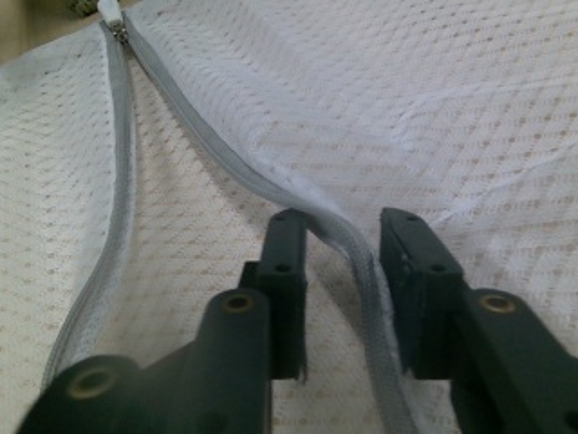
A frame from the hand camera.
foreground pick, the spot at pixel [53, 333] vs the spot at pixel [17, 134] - the spot at pixel [53, 333]
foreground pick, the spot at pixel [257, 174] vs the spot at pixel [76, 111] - the spot at pixel [257, 174]
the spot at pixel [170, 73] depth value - 17.5 cm
